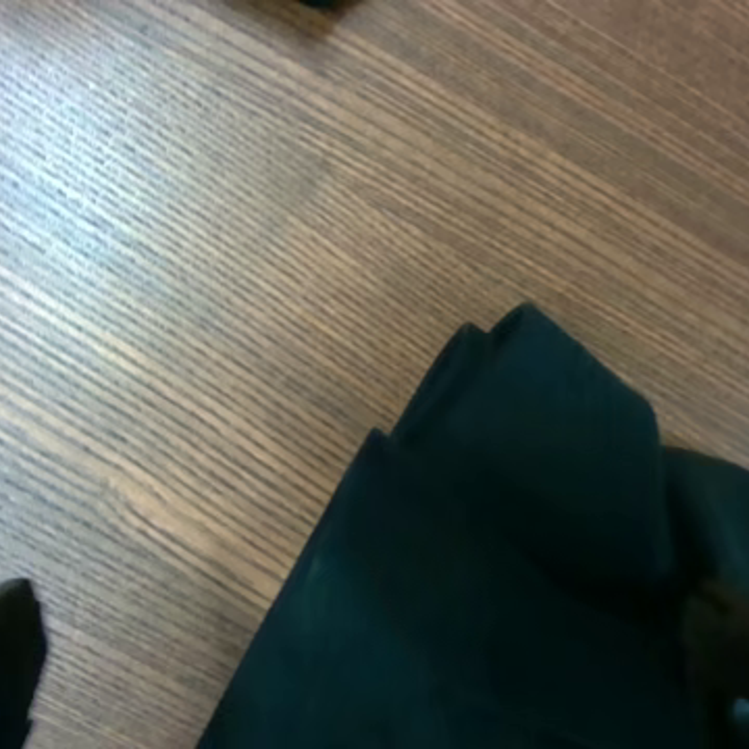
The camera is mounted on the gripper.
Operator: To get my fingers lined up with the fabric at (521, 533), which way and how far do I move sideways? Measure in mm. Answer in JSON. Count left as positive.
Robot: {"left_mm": -39}
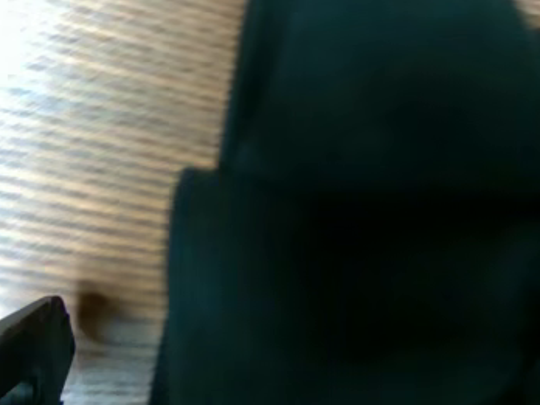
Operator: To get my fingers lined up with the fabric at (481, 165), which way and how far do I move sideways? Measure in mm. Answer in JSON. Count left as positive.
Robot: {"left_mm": -37}
